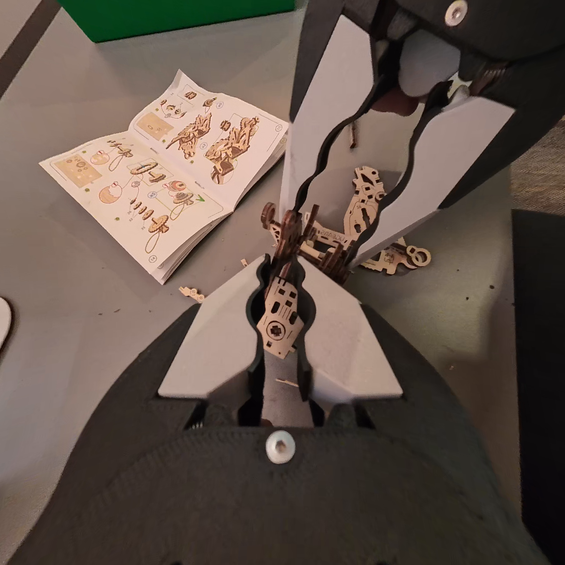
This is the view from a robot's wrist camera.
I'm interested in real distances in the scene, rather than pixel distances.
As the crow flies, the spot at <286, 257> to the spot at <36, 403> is 23 centimeters.
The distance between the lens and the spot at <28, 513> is 16 centimeters.
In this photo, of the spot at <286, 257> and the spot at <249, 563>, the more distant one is the spot at <286, 257>.
